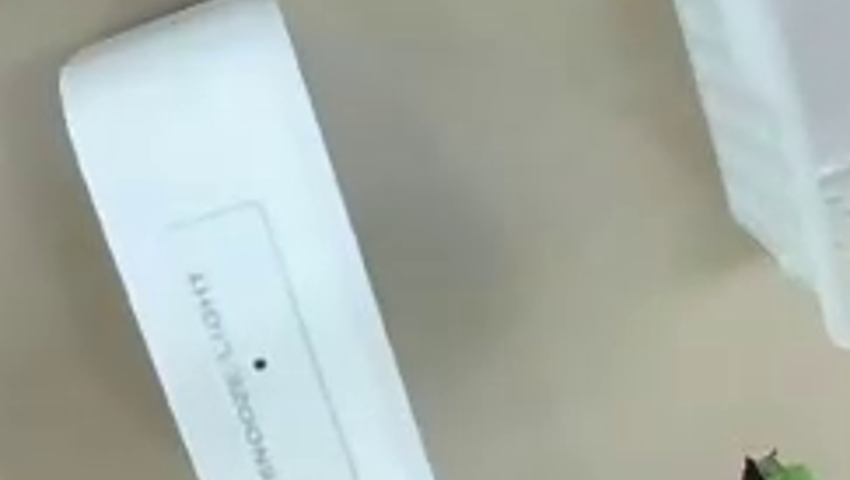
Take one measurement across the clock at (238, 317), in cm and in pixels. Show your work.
Real size ≈ 4.7 cm
Opposite edges: (148, 348), (370, 274)
Apparent size = √((370 - 148)² + (348 - 274)²) = 234 px
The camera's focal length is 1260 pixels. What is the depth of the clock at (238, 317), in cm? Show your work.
Depth = focal length × real size / apparent size = 1260 × 4.7 / 234 = 25.3 cm
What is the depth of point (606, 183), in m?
0.330
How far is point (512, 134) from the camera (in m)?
0.325
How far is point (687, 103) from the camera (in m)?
0.329
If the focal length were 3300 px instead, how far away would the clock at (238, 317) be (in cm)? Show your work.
Depth = focal length × real size / apparent size = 3300 × 4.7 / 234 = 66.3 cm
